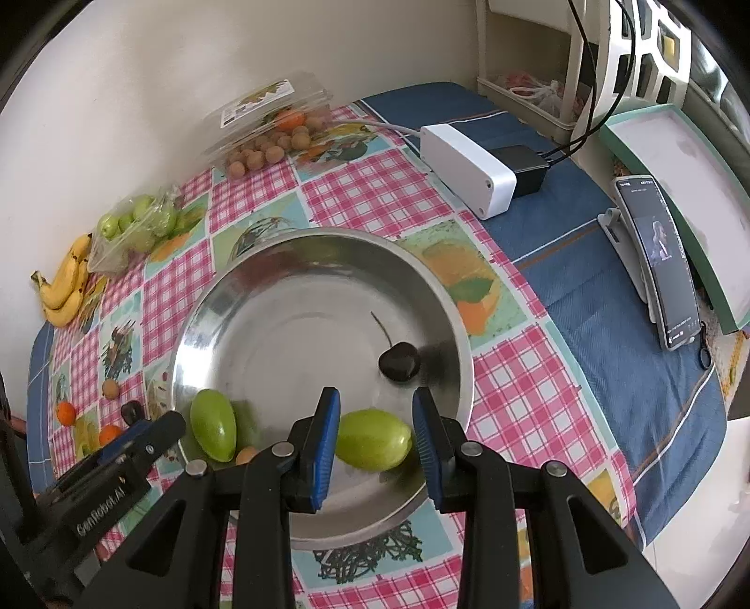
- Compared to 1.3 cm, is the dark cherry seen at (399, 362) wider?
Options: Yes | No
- Yes
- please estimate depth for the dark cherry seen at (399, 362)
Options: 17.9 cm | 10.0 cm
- 17.9 cm
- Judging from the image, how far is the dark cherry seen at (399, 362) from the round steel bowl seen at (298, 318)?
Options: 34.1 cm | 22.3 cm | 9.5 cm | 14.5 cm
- 9.5 cm
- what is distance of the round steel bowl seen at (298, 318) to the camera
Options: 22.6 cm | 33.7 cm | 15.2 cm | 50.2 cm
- 22.6 cm
